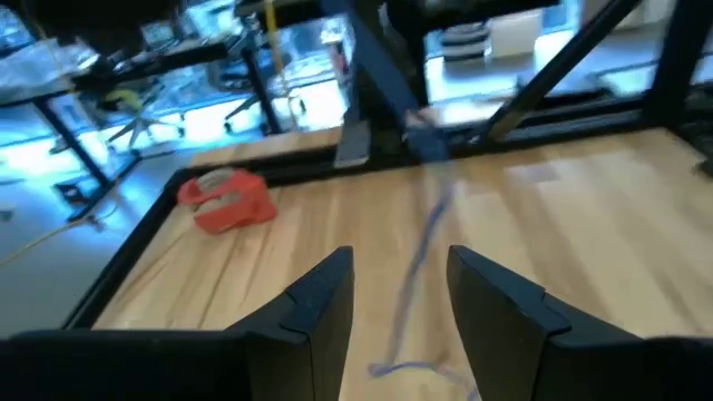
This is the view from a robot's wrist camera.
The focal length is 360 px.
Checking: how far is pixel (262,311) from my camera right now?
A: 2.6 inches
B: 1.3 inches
A
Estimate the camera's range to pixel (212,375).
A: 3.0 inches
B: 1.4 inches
B
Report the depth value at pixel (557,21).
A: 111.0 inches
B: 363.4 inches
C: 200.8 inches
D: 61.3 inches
A
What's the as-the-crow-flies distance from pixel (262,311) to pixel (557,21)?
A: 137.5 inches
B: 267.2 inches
A
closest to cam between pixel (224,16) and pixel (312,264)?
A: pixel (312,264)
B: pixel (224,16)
A
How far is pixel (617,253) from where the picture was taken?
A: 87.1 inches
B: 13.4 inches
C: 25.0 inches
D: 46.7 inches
B
